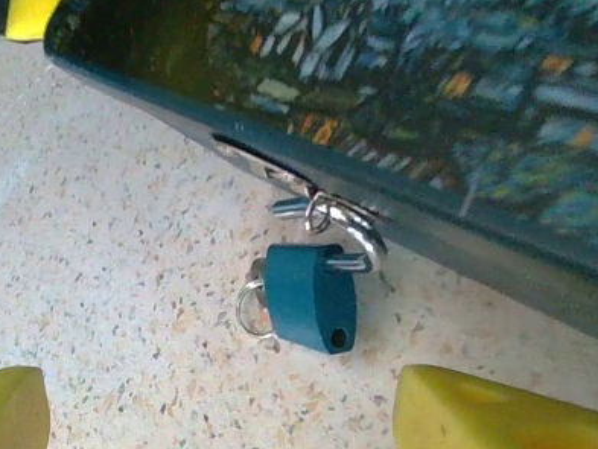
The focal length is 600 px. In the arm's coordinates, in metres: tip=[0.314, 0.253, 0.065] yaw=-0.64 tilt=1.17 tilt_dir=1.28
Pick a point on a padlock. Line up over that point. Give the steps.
Padlock: pixel (312, 299)
Where the gripper would land: (386, 442)
Error right in the image: about -0.001 m
Error up in the image: about 0.027 m
Image right, in the arm's axes = (cos(yaw), sin(yaw)) = (cos(-0.64), sin(-0.64)) = (0.802, -0.597)
Image up, in the arm's axes = (-sin(yaw), cos(yaw)) = (0.597, 0.802)
Move = error right * image right + error up * image up = -0.001 * (0.802, -0.597) + 0.027 * (0.597, 0.802) = (0.015, 0.022) m
New position = tip + move = (0.314, 0.253) + (0.015, 0.022) = (0.329, 0.275) m
Length of the move = sqrt(0.015^2 + 0.022^2) = 0.027 m
Lined up already (within 0.02 m)? 0.027 >= 0.02, so no
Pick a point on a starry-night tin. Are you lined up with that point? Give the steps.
Starry-night tin: pixel (513, 2)
Where the gripper would land: (386, 442)
Error right in the image: about 0.059 m
Error up in the image: about 0.028 m
Image right, in the arm's axes = (cos(yaw), sin(yaw)) = (cos(-0.64), sin(-0.64)) = (0.802, -0.597)
Image up, in the arm's axes = (-sin(yaw), cos(yaw)) = (0.597, 0.802)
Move = error right * image right + error up * image up = 0.059 * (0.802, -0.597) + 0.028 * (0.597, 0.802) = (0.064, -0.013) m
New position = tip + move = (0.314, 0.253) + (0.064, -0.013) = (0.378, 0.240) m
Length of the move = sqrt(0.064^2 + (-0.013)^2) = 0.065 m
Lined up (within 0.02 m)? 0.065 >= 0.02, so no
